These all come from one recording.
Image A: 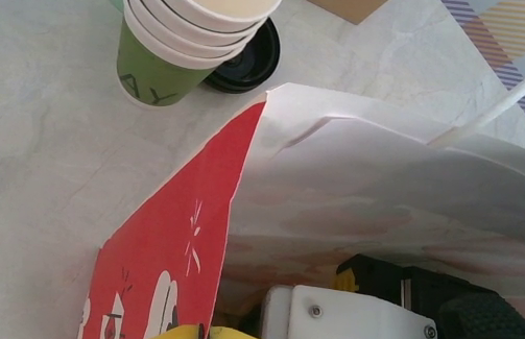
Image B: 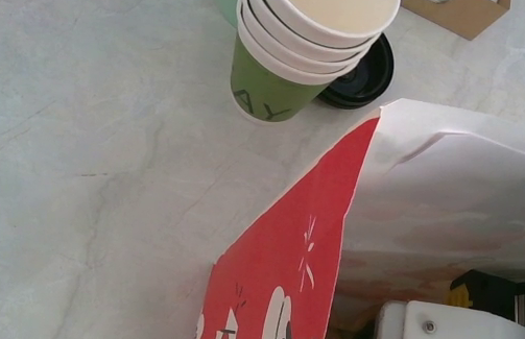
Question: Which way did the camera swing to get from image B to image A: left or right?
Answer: right

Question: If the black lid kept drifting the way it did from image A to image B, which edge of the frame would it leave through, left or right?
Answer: right

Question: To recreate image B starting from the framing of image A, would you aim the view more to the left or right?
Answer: left

